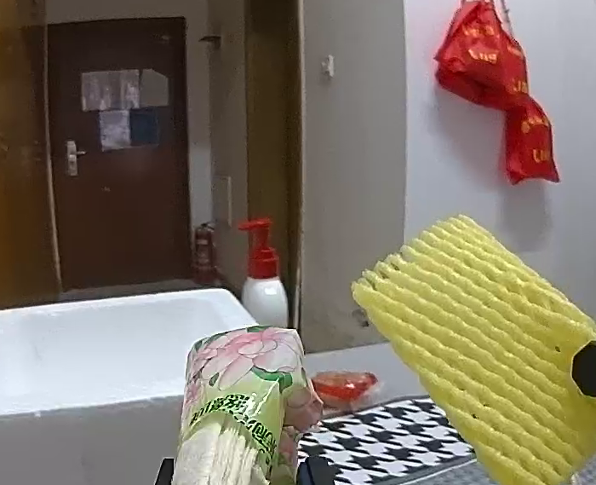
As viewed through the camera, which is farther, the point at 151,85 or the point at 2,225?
the point at 151,85

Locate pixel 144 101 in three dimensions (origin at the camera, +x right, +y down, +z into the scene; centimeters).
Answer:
(-111.3, -108.2, 372.1)

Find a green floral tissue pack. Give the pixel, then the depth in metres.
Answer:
(239, 470), 0.083 metres

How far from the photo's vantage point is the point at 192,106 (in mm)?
3854

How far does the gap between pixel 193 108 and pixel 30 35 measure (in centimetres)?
144.8

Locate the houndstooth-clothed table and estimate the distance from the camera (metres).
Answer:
[418,453], 0.447 metres

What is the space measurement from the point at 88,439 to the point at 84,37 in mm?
3941

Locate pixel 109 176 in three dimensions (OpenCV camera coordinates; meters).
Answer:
(-1.380, -0.527, 3.713)

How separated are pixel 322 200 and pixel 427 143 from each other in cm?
65.4

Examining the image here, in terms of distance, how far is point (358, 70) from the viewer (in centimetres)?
175.8

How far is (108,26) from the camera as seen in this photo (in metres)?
3.523

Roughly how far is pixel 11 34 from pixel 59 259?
79.81 inches

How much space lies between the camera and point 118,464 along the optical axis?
20.9 centimetres

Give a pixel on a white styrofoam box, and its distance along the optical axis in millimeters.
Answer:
(69, 410), 198 millimeters

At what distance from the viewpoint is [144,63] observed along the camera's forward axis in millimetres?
3667

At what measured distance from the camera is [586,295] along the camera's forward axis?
1938mm

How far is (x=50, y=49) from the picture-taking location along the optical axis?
339.6 centimetres

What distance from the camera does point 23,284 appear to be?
84.72 inches

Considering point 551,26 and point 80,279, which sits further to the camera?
point 80,279

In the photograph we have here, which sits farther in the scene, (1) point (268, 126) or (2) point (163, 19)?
(2) point (163, 19)
